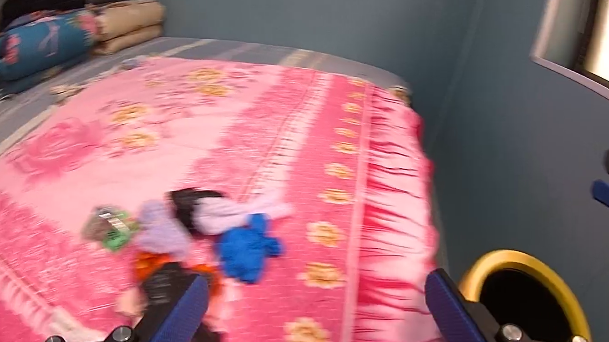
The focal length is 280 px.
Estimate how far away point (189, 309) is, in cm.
8.9
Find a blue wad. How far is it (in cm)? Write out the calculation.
Position in the image: (246, 248)
Edge pixels: (235, 227), (263, 273)
Span in pixels = √((263 − 235)² + (273 − 227)²) = 54 px
Actual span ≈ 6.7 cm
Distance from the camera = focal length × actual span / span in pixels = 280 × 6.7 / 54 = 34.7 cm
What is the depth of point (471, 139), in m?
1.117
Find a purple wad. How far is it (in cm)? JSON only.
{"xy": [159, 228], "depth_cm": 30.7}
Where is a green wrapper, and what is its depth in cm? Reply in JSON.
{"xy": [112, 228], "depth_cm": 31.1}
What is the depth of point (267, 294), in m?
0.317
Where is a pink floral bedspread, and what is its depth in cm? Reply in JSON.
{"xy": [271, 125], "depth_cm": 63.3}
